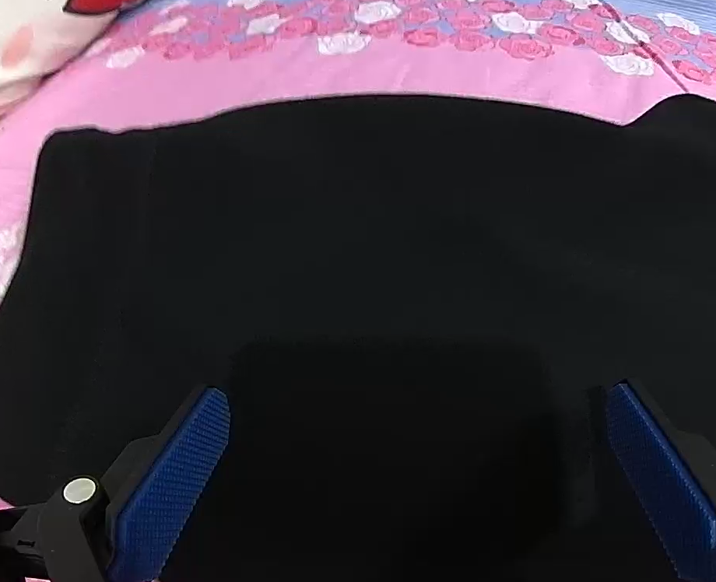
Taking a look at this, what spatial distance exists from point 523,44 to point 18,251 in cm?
32.1

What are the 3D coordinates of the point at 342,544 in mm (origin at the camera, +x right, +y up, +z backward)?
(-6, -66, -113)

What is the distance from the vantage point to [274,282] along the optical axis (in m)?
0.151

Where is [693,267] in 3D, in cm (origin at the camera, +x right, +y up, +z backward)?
(11.7, 0.7, -14.0)

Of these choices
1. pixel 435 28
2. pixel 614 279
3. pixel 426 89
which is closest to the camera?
pixel 614 279

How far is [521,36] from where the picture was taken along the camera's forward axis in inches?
10.64

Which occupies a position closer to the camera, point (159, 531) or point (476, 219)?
point (159, 531)

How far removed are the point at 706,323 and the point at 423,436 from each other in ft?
0.327

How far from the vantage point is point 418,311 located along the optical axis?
142 millimetres

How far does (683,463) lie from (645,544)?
0.048 m

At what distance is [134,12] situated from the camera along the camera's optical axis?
0.394 meters

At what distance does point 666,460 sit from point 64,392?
0.169 metres

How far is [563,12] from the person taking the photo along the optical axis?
0.290 m

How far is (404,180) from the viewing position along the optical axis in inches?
6.46

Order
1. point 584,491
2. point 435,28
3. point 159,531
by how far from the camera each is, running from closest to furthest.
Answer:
point 159,531 → point 584,491 → point 435,28

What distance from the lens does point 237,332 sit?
0.144 meters

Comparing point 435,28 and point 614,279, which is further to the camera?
point 435,28

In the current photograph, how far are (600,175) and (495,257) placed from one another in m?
0.059

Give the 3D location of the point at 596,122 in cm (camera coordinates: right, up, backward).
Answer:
(9.8, 7.0, -17.4)

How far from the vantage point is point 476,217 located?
0.517 ft

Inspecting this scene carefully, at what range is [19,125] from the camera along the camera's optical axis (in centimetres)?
29.9

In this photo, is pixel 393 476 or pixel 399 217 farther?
pixel 399 217

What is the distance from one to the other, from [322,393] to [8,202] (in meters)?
0.246
